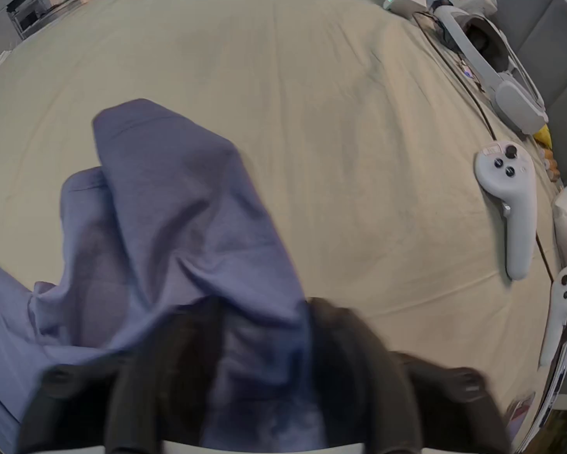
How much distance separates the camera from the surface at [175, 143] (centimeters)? 12.2cm, roughly.
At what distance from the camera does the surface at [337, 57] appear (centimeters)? I'd estimate 16.9cm.
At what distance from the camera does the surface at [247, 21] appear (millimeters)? The camera is 176mm from the surface at [247, 21].
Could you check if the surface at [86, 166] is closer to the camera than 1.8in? no
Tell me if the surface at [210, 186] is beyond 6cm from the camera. yes
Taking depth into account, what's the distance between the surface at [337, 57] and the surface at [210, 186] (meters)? My estimate is 0.177m.
